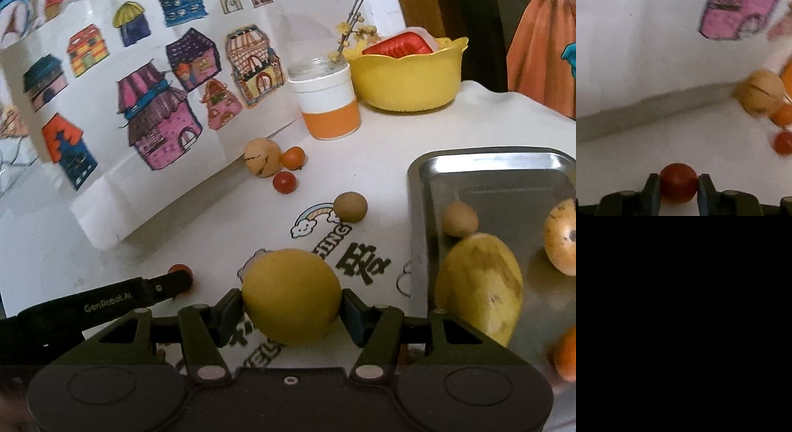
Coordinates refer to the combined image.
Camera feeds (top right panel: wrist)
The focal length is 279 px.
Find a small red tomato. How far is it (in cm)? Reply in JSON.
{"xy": [678, 179], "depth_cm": 15.5}
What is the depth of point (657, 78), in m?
0.170
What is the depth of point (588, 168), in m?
0.165
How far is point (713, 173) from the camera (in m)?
0.208
